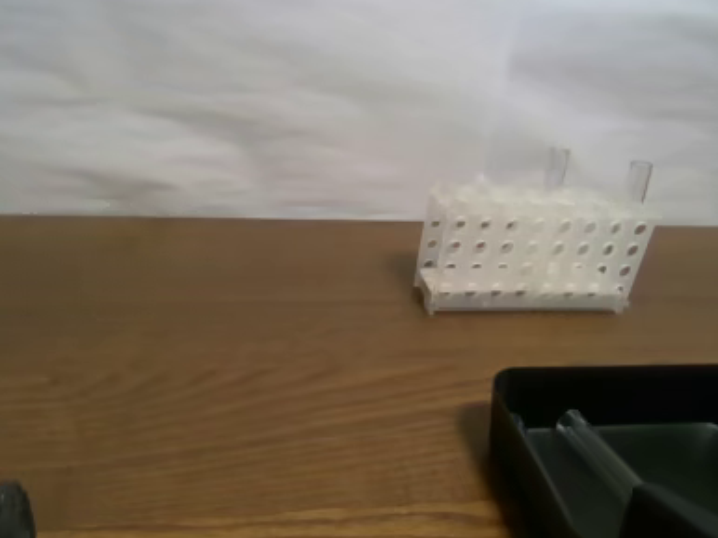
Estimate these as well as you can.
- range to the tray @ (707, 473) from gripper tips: 35.3 centimetres
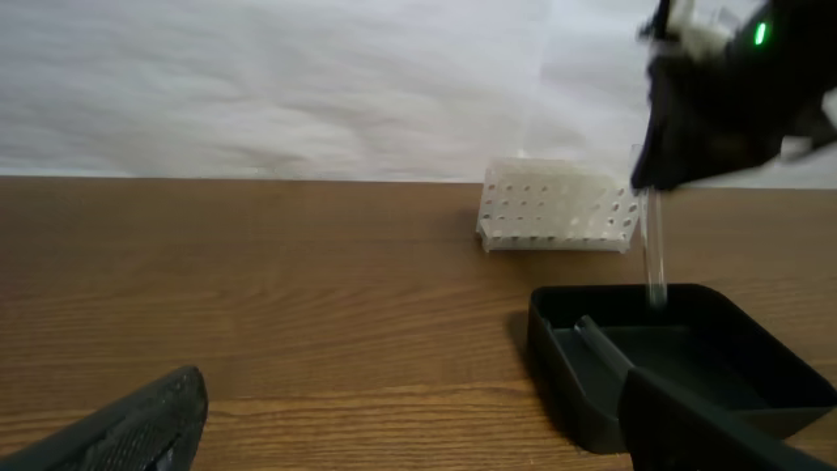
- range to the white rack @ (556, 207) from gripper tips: 42.6 centimetres
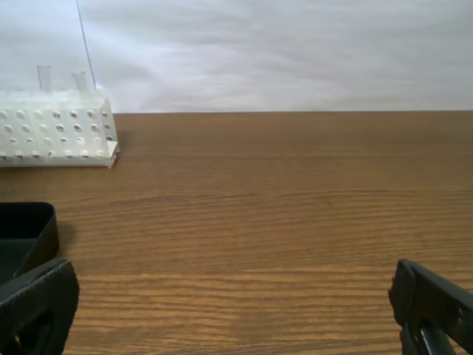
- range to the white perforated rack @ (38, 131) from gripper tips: 42.4 centimetres
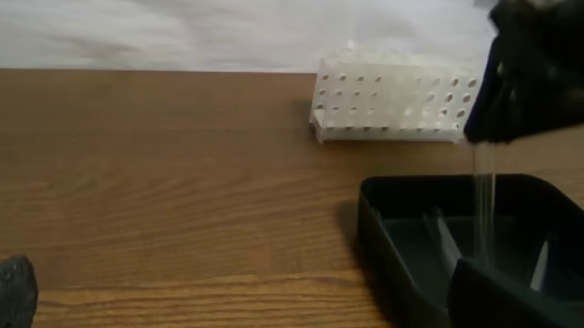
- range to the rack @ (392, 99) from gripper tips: 43.2 centimetres
